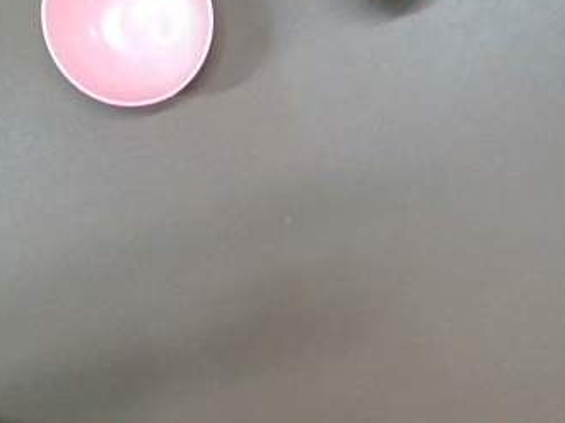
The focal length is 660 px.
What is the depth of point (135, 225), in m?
0.59
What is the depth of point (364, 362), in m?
0.60
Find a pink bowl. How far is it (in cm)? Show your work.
Position in the image: (128, 11)
Edge pixels: (41, 16), (212, 16)
Size in pixels = 212 - 41 = 171 px
Physical size ≈ 13.4 cm
Distance = focal length · physical size / size in pixels = 660 · 13.4 / 171 = 51.7 cm
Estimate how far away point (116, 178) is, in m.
0.58
